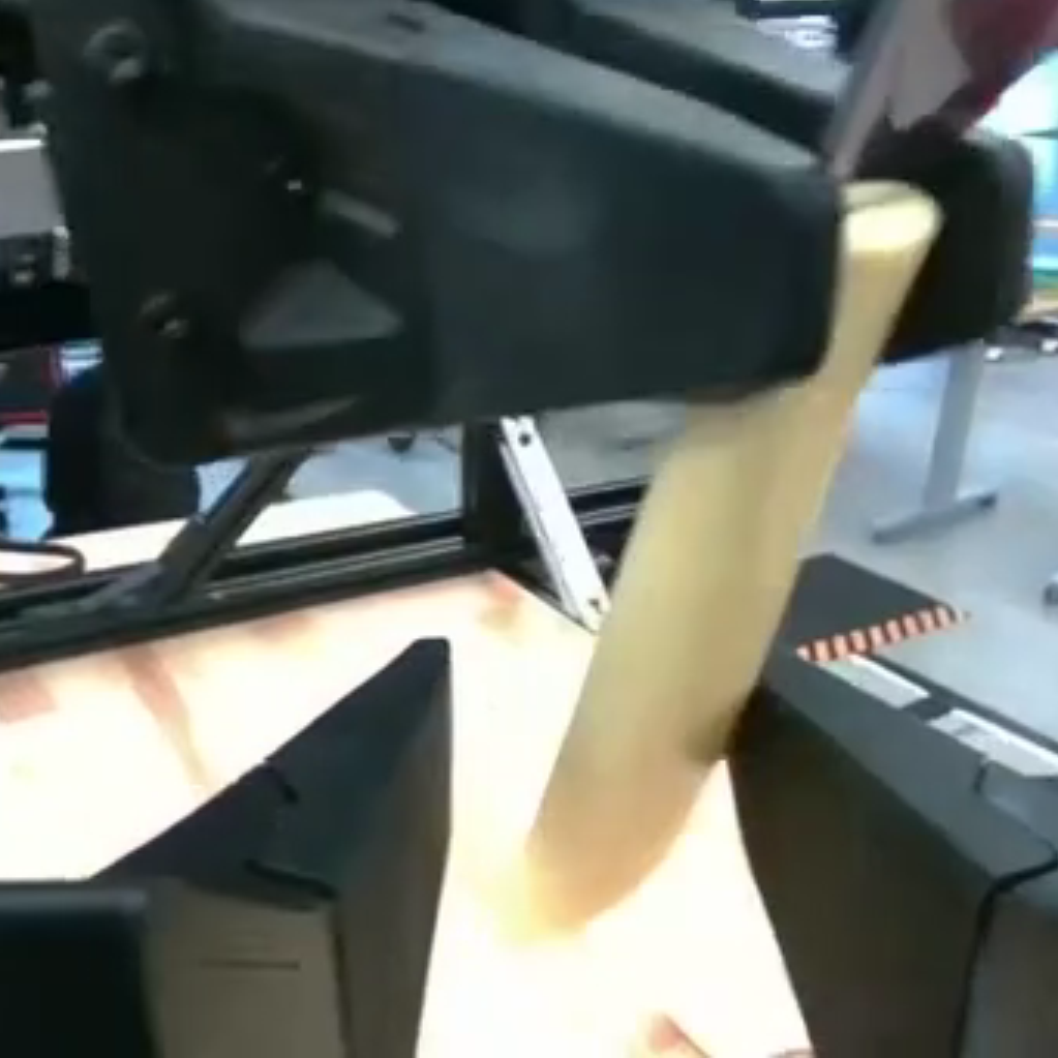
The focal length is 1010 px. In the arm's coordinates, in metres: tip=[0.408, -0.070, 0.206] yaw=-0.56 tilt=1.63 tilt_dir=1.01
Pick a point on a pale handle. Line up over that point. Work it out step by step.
Pale handle: at (690, 612)
Spot straight below the gripper: (590, 684)
Offset right in the image ≈ 0.005 m
Offset up in the image ≈ -0.025 m (as if seen from straight overhead; perspective puts the point's pixel above the landing spot)
Image right, in the arm's axes = (cos(yaw), sin(yaw)) = (cos(-0.56), sin(-0.56)) = (0.847, -0.531)
Image up, in the arm's axes = (-sin(yaw), cos(yaw)) = (0.531, 0.847)
Move = offset right * image right + offset up * image up = 0.005 * (0.847, -0.531) + (-0.025) * (0.531, 0.847) = (-0.009, -0.024) m
New position = tip + move = (0.408, -0.070) + (-0.009, -0.024) = (0.399, -0.094) m
Distance to move = sqrt((-0.009)^2 + (-0.024)^2) = 0.026 m
Lined up to begin with (within 0.02 m)? 0.026 >= 0.02, so no
